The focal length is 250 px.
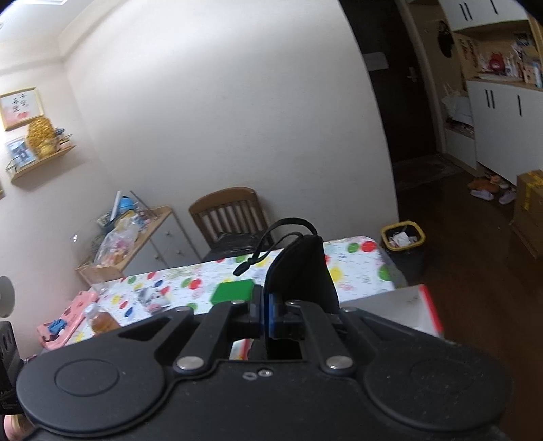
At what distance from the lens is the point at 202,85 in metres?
1.054

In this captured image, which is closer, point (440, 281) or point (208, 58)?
point (208, 58)

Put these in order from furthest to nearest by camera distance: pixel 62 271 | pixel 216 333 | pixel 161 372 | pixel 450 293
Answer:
pixel 450 293
pixel 62 271
pixel 216 333
pixel 161 372

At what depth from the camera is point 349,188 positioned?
1243 millimetres

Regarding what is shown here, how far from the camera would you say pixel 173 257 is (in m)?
1.326

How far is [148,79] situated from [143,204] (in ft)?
2.338

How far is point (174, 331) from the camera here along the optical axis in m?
0.080

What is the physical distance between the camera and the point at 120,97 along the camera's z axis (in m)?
1.095

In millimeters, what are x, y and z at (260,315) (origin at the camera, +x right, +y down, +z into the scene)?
(-3, 38, 111)

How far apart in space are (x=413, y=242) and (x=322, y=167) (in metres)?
0.629

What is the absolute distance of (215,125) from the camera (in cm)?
115.4

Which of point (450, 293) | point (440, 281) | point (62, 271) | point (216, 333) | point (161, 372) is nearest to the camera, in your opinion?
point (161, 372)

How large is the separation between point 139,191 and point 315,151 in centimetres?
103.5

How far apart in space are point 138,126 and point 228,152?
0.547 m

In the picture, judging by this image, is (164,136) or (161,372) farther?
(164,136)

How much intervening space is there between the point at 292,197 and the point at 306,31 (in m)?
0.848

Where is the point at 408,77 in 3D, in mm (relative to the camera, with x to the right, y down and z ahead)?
(1512, -1640, 2009)

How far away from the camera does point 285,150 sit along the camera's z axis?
1183 mm

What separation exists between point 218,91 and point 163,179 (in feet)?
1.904

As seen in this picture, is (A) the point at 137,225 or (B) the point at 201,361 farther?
(A) the point at 137,225

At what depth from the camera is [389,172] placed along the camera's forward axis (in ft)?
3.829

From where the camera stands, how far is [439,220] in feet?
5.036

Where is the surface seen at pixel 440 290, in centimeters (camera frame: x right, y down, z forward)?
(92.8, 31.0, 108.9)
